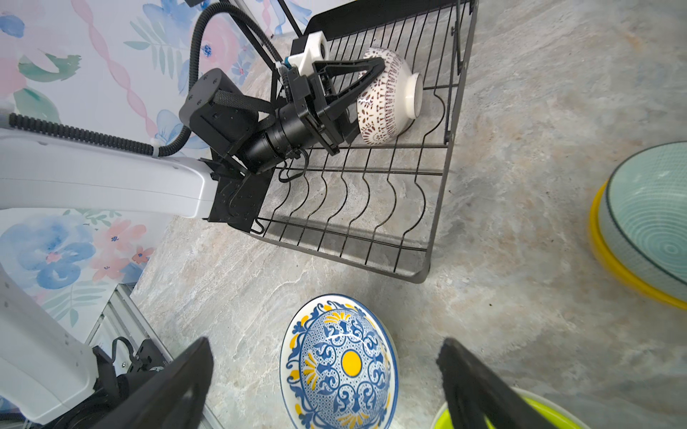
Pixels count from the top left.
1. How far does the yellow bowl at (609, 259) sit to either side of the jaws?
21.2 cm right
